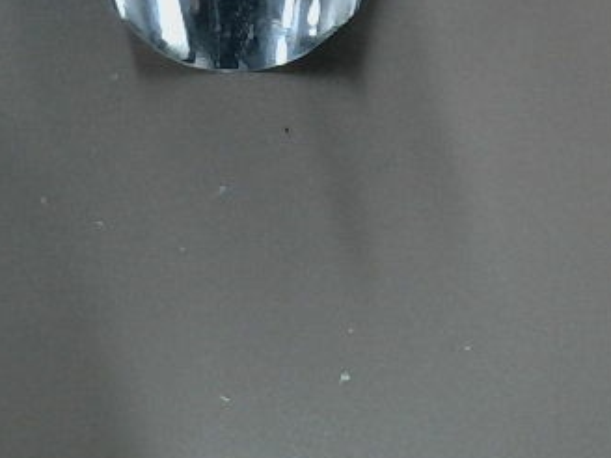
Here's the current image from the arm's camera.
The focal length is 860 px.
1. How much distance separates the camera from the surface at (198, 408)?
[a] 2.738 metres
[b] 0.270 metres
[c] 1.266 metres
[d] 0.585 metres
b
2. Tell me how far into the scene the surface at (339, 38) sits, measured from the camera.
[a] 0.382 metres
[b] 0.270 metres
b
3. Given 0.6 metres, is the surface at (174, 162) nearer the camera than that?
[a] No
[b] Yes
b
